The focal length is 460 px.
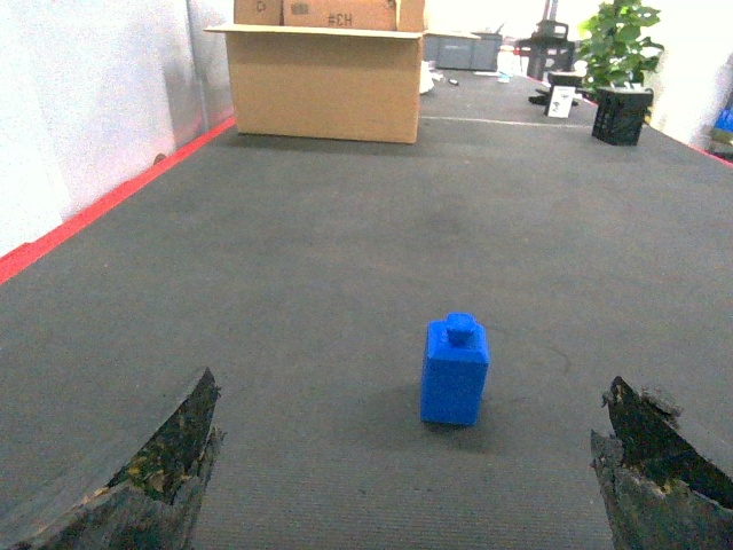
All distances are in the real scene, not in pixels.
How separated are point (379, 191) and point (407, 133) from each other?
37.3 cm

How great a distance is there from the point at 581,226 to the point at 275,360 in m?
0.564

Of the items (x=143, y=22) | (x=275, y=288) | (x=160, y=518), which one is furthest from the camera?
(x=143, y=22)

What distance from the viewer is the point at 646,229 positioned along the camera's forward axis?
0.762 m

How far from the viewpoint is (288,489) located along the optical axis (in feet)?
1.055

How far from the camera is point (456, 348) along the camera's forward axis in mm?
344

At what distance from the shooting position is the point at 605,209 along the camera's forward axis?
2.747ft

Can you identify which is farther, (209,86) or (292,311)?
(209,86)

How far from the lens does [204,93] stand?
123.4 cm

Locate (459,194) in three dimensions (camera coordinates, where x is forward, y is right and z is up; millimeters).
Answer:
(872, 155, 173)

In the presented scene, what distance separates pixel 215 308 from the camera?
1.672 ft

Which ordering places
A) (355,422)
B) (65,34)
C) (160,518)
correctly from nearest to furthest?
(160,518), (355,422), (65,34)

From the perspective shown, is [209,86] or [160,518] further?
[209,86]

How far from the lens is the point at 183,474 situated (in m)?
0.084

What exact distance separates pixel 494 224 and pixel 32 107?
27.55 inches

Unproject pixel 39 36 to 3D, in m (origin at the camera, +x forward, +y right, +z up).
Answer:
(0.656, -0.480, 0.356)

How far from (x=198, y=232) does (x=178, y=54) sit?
2.031ft

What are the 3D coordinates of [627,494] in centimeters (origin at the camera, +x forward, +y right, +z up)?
(8.9, 4.8, -4.0)

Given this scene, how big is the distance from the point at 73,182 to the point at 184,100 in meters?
0.471

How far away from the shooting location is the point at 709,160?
1166mm

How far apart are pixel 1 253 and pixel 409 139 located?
87.1 cm

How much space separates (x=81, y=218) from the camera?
0.732 meters

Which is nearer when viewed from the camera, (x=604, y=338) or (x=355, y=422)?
(x=355, y=422)
